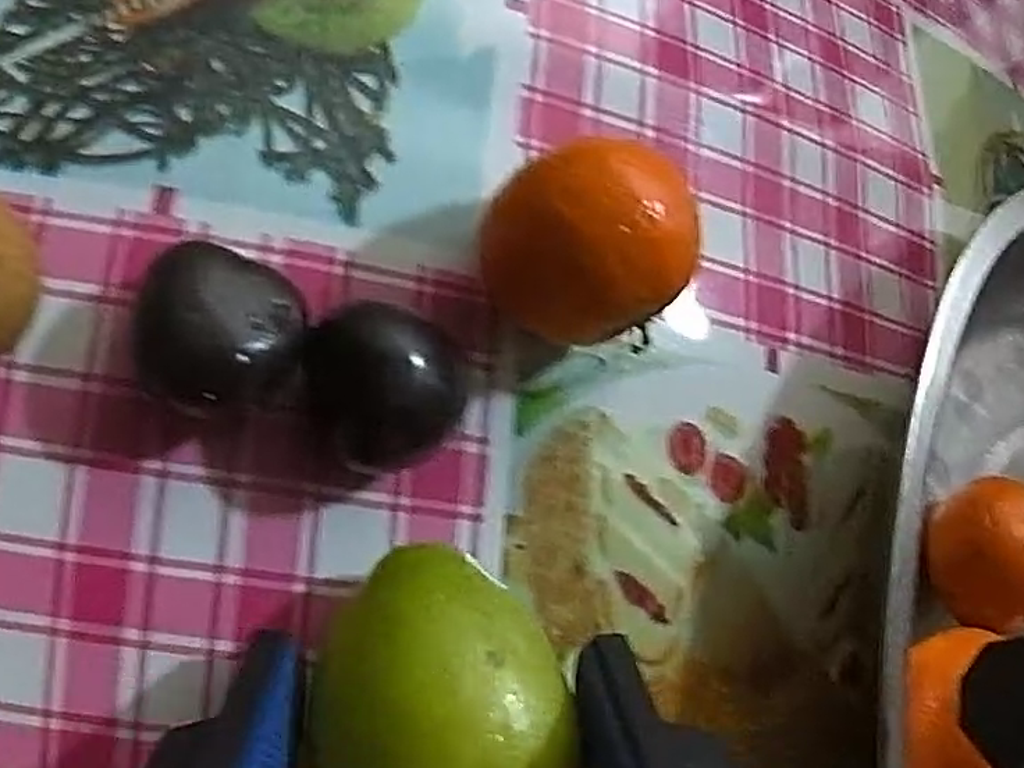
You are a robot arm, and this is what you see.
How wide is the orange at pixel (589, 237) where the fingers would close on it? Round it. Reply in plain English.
The orange at pixel (589, 237) measures 4 centimetres across.
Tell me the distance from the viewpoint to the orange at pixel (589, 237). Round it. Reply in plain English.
From the look of it, the orange at pixel (589, 237) is 12 centimetres from the camera.
